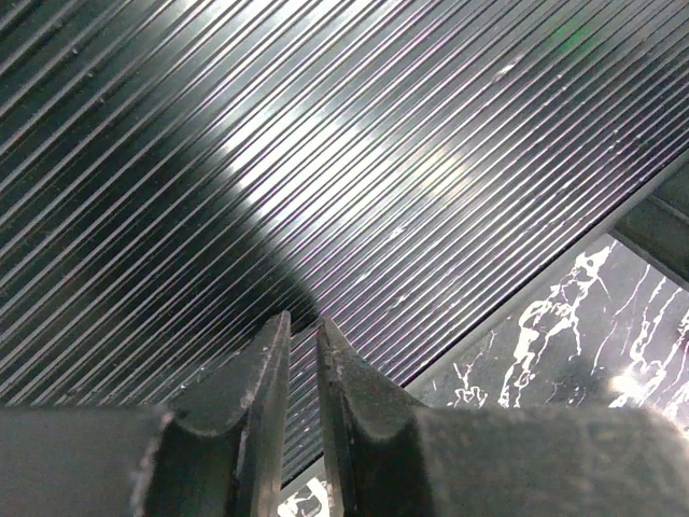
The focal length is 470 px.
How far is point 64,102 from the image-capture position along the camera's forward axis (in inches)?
3.70

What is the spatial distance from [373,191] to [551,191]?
0.07 metres

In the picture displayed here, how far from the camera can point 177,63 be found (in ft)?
0.33

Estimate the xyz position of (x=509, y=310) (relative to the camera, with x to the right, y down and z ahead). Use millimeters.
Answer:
(66, 21, 193)

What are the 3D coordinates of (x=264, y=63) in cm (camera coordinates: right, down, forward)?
(-1.9, -4.6, 10.8)

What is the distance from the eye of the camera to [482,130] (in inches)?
5.70

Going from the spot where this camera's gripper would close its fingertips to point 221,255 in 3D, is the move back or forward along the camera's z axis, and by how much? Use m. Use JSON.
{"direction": "back", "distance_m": 0.021}

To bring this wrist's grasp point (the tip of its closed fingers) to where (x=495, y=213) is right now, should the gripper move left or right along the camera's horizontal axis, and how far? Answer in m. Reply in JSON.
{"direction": "right", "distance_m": 0.066}

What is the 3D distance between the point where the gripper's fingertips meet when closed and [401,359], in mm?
52

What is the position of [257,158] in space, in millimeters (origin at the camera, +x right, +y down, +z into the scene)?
(-22, -26, 118)

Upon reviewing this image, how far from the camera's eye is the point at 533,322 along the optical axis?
1.049 feet

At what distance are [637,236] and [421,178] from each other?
142 mm

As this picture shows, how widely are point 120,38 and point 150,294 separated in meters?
0.06

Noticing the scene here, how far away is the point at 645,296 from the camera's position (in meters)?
0.36

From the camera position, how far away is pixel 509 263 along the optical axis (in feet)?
0.59

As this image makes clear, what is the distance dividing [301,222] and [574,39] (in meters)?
0.10

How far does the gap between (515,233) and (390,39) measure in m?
0.09

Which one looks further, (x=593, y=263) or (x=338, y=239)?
(x=593, y=263)

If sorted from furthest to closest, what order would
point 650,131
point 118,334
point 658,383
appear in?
1. point 658,383
2. point 650,131
3. point 118,334

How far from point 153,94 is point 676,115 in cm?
18.0

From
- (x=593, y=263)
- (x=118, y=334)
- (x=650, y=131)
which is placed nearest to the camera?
(x=118, y=334)

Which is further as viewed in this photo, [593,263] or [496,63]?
[593,263]

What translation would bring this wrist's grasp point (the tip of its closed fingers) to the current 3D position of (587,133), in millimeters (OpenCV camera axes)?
(96, -61, 15)

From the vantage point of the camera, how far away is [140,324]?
0.13m

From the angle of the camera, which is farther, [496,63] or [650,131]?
[650,131]

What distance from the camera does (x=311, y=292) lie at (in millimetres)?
147

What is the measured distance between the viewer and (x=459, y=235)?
0.16 m
